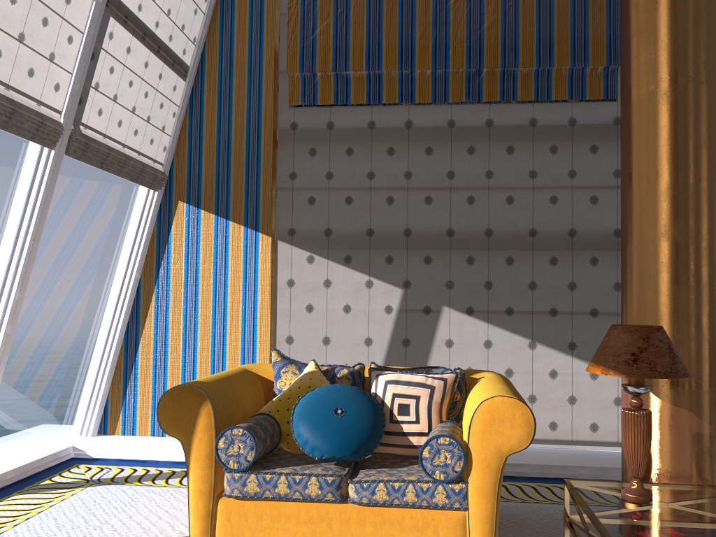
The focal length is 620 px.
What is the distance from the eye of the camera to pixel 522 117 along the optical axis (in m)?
5.05

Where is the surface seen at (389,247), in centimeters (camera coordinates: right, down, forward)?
(15, -22, 511)

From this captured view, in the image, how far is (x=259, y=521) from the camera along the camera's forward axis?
9.79 feet

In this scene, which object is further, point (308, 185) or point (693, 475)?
point (308, 185)

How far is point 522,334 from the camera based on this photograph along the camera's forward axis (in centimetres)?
497

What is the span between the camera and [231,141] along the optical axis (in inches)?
207

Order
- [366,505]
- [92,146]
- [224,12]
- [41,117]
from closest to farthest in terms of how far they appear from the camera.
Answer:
[366,505] → [41,117] → [92,146] → [224,12]

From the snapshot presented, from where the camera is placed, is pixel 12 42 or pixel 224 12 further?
pixel 224 12

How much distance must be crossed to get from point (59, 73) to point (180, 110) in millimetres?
1572

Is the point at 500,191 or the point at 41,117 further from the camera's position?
the point at 500,191

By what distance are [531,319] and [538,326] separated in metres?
0.07

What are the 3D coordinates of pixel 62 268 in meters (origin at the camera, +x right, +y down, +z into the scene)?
(-13.31, -0.30, 26.74)

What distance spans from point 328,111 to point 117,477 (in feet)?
10.6

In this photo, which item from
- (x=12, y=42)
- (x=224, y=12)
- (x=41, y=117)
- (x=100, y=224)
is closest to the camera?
(x=12, y=42)

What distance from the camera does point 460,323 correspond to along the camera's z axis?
503cm

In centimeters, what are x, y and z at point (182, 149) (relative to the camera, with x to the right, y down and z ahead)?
(-161, -107, 530)

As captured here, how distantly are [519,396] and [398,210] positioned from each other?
2.45 m

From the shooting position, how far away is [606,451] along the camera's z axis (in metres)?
4.92

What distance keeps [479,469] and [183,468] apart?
8.67 feet

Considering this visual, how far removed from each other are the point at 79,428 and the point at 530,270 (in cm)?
394

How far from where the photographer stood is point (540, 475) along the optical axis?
176 inches

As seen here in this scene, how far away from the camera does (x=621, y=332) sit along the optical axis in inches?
109

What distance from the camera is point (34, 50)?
11.3 feet
